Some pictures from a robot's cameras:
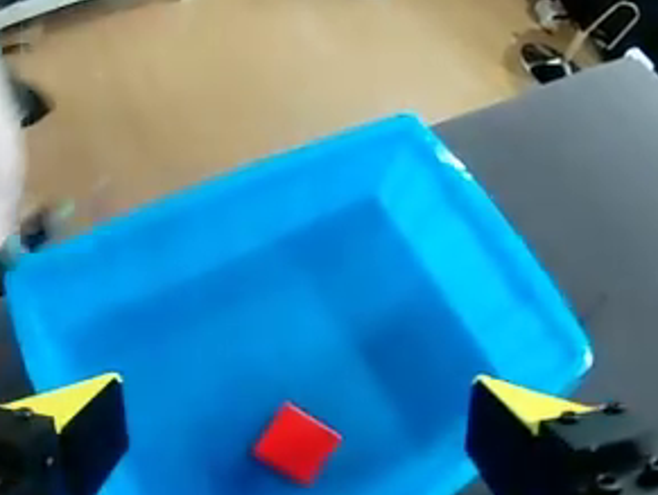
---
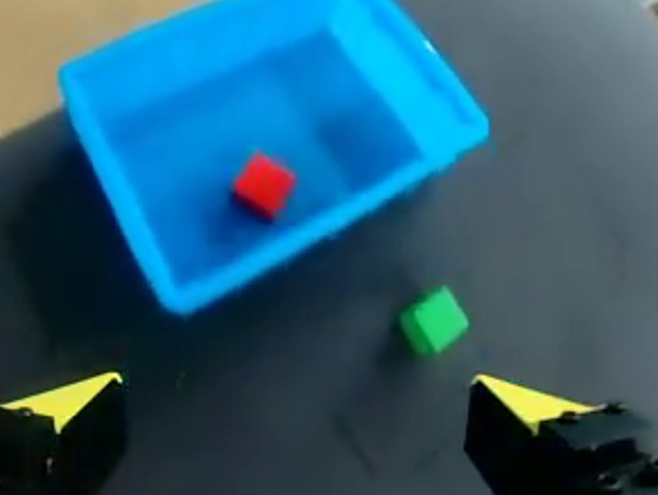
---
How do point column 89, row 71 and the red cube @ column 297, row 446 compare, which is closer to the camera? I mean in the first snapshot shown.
the red cube @ column 297, row 446
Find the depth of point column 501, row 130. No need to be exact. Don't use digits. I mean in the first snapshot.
thirty-seven centimetres
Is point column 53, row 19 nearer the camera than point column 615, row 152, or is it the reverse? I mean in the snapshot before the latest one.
point column 615, row 152
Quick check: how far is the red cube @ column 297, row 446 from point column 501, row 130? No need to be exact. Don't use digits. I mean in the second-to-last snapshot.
thirty centimetres
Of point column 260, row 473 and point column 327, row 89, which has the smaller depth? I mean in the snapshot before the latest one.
point column 260, row 473
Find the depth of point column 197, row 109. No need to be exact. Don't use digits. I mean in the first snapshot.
one hundred twenty-two centimetres
